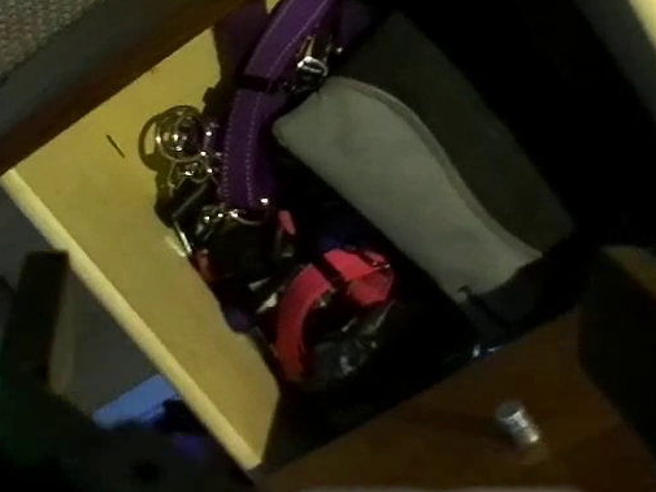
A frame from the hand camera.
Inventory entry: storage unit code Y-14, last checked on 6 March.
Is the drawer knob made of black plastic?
No, it's a shiny silver colour.
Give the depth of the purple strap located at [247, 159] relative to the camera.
about 57.1 centimetres
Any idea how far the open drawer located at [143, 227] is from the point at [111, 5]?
about 13.7 centimetres
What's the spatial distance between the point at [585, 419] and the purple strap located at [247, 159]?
about 24.4 centimetres
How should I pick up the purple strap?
Grip it by the wide band and lift slowly so its metal rings don't snag on the other items.
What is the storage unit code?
The storage unit code is Y-14.
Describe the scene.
An open wooden drawer is seen at an angle in dim light. Inside are a purple strap and a red strap, some metal rings and clips, and a grey pouch-like item. The drawer front has a small silver knob.
